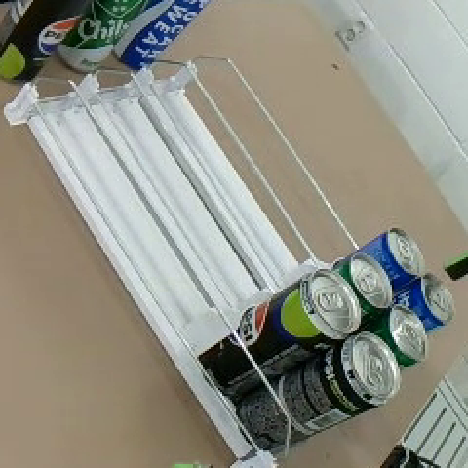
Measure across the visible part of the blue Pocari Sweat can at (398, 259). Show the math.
True size ≈ 4.9 cm
Edges: (377, 237), (414, 277)
Size in the image = √((414 − 377)² + (277 − 237)²) = 54 px
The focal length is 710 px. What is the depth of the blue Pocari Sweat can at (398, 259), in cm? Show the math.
Distance from the camera = focal length × true size / size in the image = 710 × 4.9 / 54 = 64.4 cm
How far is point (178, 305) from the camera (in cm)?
59.7
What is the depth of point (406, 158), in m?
1.11
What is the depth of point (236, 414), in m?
0.57
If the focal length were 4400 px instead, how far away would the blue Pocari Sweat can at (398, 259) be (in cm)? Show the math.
Distance from the camera = focal length × true size / size in the image = 4400 × 4.9 / 54 = 399.3 cm
